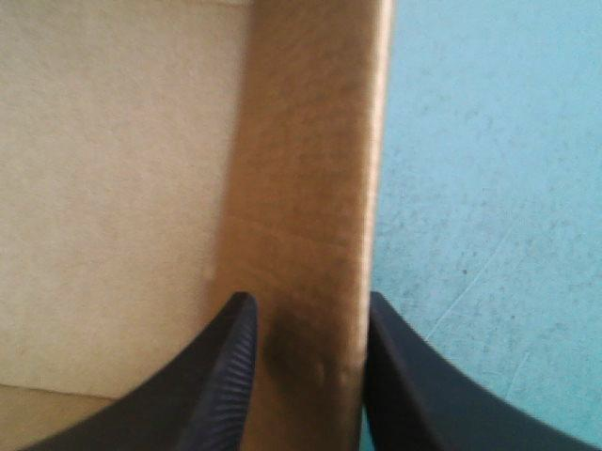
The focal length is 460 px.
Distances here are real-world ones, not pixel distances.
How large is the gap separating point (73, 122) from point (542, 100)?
21.2cm

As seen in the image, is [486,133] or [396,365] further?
[486,133]

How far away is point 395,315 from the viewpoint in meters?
0.105

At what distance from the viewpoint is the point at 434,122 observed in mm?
217

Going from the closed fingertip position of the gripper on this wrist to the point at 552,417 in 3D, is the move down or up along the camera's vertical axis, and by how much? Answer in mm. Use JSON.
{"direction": "down", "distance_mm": 69}

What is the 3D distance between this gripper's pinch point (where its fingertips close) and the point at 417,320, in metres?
0.113

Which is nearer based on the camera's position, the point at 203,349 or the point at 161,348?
the point at 203,349

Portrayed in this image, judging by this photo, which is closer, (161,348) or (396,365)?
(396,365)

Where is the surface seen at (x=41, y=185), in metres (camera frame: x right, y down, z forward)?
(-0.112, -0.008, 0.204)

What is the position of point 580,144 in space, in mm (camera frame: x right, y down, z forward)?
(131, -28, 220)

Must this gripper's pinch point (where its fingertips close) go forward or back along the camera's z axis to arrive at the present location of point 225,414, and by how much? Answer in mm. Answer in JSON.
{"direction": "back", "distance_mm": 40}

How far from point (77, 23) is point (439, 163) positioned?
17.3 centimetres

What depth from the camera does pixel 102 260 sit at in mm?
206

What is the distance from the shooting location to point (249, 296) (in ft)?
0.377

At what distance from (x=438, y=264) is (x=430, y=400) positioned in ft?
0.503

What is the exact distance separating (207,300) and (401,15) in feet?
0.513

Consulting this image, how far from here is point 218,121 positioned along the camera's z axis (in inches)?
8.18

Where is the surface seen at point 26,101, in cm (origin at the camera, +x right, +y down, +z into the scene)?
(-11.8, -4.4, 20.4)

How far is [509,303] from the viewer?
0.220 m

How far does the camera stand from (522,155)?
0.219 meters

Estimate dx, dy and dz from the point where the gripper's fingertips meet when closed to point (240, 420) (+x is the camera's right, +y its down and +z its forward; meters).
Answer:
(-0.014, 0.014, -0.022)

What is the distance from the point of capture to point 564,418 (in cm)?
22.2

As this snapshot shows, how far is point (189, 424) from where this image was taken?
6.5cm

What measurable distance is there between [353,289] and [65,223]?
154mm
